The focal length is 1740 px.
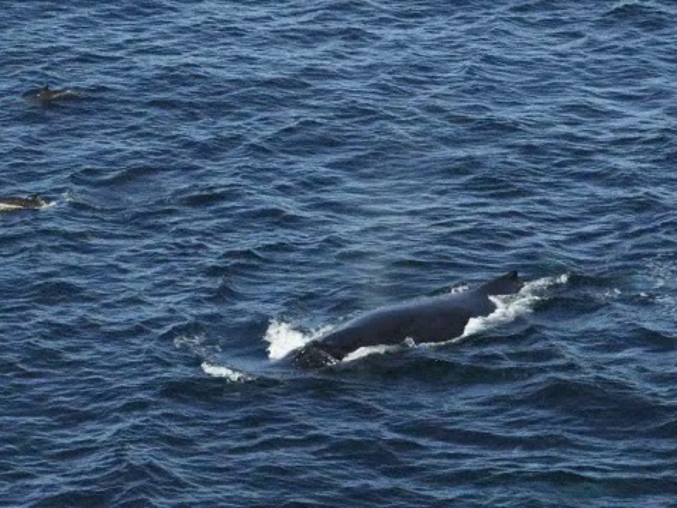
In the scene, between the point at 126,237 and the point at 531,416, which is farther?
the point at 126,237

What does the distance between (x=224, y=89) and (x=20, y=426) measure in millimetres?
30937

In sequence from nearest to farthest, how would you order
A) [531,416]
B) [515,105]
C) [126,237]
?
[531,416]
[126,237]
[515,105]

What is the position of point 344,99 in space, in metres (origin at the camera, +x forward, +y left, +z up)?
(78.01, -0.28, 6.91)

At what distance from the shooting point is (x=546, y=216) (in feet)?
218

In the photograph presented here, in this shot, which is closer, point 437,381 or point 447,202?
point 437,381

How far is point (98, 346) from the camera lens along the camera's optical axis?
56174 millimetres

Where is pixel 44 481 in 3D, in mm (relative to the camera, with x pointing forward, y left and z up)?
(48043, 8125, -6294)

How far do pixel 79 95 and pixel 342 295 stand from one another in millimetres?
23110

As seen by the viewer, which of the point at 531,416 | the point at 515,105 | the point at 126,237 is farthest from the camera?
the point at 515,105

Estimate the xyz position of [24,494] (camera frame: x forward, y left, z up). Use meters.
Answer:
(47.44, 8.56, -6.56)

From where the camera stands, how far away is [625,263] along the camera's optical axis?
61.9 m

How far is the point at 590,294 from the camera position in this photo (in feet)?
196

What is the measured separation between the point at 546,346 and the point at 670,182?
52.5 feet

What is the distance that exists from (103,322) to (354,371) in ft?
30.3

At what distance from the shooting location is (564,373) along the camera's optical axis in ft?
177

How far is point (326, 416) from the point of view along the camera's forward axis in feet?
169

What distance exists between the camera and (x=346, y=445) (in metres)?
49.8

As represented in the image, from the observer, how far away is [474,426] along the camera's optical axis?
167 feet

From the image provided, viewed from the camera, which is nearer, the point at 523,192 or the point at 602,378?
the point at 602,378

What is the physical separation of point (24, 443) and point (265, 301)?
11.9m

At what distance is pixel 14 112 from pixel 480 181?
69.3ft

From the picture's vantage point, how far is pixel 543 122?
75.6 meters
